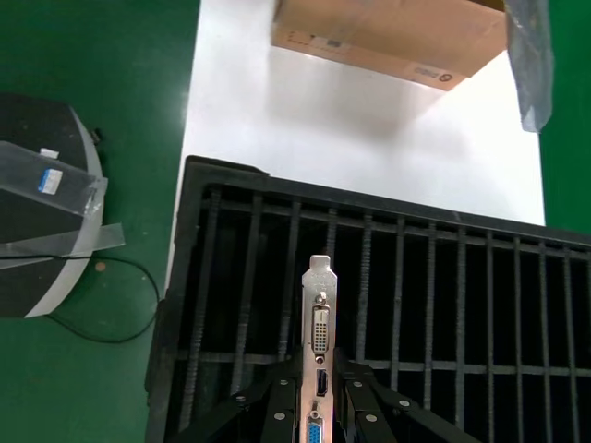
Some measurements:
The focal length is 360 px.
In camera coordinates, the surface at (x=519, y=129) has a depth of 62.8 cm.
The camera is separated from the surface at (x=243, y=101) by 49.4 cm.
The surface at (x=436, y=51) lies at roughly 50.2 cm from the camera.
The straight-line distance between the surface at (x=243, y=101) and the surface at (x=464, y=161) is 36.2 cm.
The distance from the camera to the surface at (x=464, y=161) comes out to 58.3 cm.
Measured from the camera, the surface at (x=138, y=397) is 99.4 cm away.
